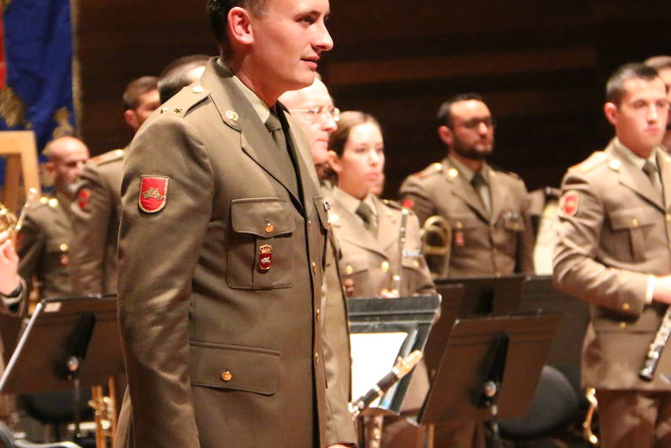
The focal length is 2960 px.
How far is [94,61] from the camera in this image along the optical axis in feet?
57.2

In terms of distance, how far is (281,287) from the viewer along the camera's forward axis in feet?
17.5

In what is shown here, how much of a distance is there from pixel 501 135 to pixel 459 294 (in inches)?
300

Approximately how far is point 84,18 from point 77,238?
15.0ft

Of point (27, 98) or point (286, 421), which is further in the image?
point (27, 98)

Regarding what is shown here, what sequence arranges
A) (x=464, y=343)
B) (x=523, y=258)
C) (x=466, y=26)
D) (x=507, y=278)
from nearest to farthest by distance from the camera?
(x=464, y=343)
(x=507, y=278)
(x=523, y=258)
(x=466, y=26)

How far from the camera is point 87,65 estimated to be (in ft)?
57.2

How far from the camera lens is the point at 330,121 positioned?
828 cm

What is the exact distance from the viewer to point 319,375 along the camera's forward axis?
17.8 ft

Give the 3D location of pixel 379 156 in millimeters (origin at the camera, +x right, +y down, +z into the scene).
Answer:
(154, -234, 10269)

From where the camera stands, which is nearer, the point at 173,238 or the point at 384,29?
the point at 173,238

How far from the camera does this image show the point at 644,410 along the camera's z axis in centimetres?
1010

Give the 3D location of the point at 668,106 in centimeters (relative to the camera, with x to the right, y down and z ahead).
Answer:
(140, -49, 1245)

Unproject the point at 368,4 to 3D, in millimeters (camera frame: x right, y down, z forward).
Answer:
(203, -1339, 18061)

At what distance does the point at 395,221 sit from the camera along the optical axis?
10.4m

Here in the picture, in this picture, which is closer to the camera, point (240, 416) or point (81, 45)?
point (240, 416)

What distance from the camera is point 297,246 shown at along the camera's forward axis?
5.42 metres

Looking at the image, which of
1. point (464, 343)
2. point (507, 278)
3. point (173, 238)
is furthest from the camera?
point (507, 278)

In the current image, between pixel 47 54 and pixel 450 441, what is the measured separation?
465 cm

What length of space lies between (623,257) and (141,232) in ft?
17.7

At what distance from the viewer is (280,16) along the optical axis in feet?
17.9

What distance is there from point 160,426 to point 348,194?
529cm

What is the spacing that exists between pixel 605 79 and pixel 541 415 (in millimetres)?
6053
